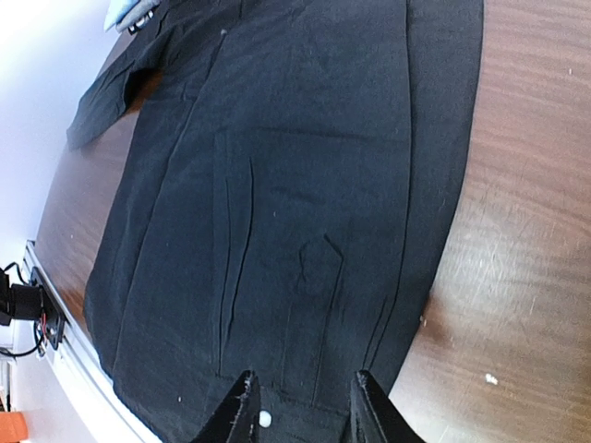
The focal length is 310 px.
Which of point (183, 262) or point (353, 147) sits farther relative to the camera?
point (183, 262)

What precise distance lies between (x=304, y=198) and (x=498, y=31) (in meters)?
0.209

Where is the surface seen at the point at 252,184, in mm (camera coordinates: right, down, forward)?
(-37, -28, 244)

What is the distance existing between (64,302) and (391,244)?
47.5cm

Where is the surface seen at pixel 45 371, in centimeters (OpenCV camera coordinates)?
(-45.5, 27.2, 38.3)

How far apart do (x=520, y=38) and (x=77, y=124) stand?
0.667m

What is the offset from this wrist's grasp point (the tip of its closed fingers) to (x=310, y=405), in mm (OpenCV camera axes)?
(5, 71, 94)

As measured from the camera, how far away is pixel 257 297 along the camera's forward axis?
8.66 inches

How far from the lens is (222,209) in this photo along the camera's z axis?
253mm

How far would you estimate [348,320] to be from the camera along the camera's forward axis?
188 mm

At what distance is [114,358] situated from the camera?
11.28 inches

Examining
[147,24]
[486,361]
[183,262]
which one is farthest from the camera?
[147,24]

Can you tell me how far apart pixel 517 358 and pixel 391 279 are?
95mm

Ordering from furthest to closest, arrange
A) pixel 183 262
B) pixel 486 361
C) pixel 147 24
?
pixel 147 24 > pixel 183 262 > pixel 486 361

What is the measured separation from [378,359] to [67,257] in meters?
0.463

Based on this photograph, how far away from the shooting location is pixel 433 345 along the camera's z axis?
0.546ft

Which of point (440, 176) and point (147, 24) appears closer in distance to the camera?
point (440, 176)

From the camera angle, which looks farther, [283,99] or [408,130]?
[283,99]

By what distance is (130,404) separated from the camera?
0.851ft

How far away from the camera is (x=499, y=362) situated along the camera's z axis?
146 millimetres

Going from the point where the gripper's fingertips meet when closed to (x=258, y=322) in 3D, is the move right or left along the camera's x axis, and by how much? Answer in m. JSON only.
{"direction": "left", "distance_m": 0.032}

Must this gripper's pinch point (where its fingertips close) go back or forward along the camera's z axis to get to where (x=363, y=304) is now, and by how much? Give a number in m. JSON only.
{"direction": "forward", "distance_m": 0.095}

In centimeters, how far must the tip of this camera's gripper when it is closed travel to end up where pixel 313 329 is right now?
10.5

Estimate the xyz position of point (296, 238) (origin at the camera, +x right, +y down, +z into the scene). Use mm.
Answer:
(-2, 13, 216)

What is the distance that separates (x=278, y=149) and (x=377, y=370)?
0.573ft

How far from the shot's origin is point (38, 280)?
16.78 inches

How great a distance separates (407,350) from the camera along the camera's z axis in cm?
17.2
